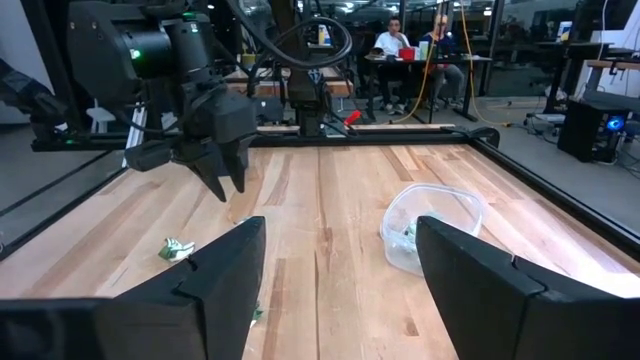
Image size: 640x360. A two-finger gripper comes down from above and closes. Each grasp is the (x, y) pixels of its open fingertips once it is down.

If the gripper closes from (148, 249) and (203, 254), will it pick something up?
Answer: Yes

